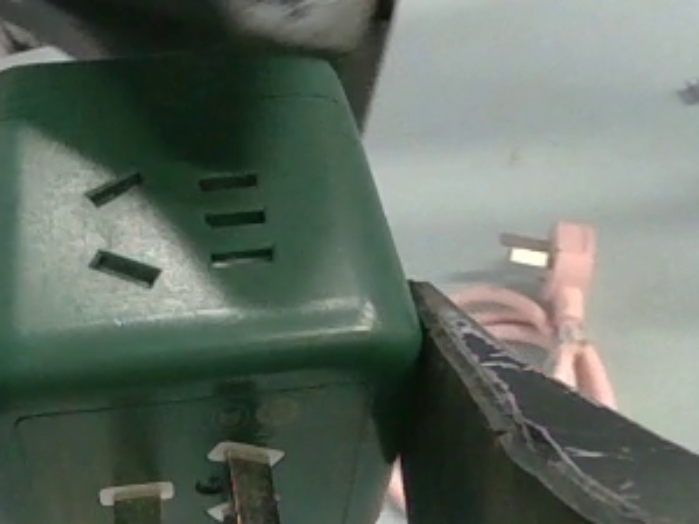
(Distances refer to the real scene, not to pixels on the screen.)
(1) Compute the norm of the vector from the spot at (196, 483) to the spot at (662, 292).
Solution: ~35.5 cm
(2) Which of the spot at (464, 518) or the spot at (646, 292) is the shorter distance from the camera?
Solution: The spot at (464, 518)
(3) Does the spot at (634, 259) or the spot at (196, 483) sit farther from the camera?
Solution: The spot at (634, 259)
(4) From the camera's point of view, is the spot at (203, 187) more than 27 cm away? Yes or no?
Solution: No
